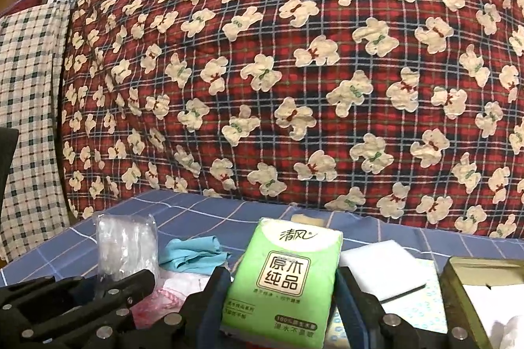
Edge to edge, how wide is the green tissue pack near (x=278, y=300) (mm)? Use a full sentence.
The width of the green tissue pack near (x=278, y=300) is 46 mm.
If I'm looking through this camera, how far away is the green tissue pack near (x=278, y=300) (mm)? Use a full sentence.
The range from the camera to the green tissue pack near (x=278, y=300) is 102 mm.
